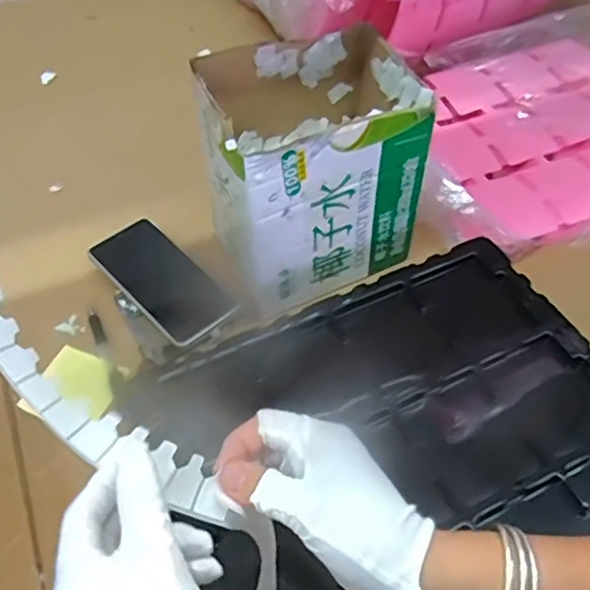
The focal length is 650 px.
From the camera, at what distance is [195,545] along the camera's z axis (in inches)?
13.01

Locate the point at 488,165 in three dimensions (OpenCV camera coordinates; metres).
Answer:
(0.226, -0.151, 0.761)

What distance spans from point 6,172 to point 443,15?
61.0 cm

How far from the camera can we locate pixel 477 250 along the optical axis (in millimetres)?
626

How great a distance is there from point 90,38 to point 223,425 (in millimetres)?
784

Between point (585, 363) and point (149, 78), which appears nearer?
point (585, 363)

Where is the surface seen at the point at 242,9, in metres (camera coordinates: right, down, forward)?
(-0.083, -0.453, 1.034)

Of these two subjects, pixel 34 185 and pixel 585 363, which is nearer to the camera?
pixel 585 363

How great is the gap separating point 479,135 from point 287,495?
591mm

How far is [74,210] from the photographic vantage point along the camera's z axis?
0.82m

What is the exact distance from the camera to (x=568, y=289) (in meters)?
0.69

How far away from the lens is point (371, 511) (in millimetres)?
340

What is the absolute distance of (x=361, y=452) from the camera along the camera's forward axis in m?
0.36

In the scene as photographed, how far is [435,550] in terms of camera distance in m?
0.34

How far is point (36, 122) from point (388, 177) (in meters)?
0.55

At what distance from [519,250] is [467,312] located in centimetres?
14.1

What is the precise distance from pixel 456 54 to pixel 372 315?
0.49m

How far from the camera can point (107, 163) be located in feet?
2.82

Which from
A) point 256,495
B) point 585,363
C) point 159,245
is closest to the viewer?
point 256,495

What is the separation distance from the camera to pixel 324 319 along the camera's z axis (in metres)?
0.57

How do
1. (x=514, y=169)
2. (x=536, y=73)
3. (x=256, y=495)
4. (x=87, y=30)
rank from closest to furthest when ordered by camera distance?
(x=256, y=495) → (x=514, y=169) → (x=536, y=73) → (x=87, y=30)

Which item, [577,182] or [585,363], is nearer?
[585,363]

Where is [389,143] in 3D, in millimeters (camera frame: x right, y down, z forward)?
(82, -131, 564)
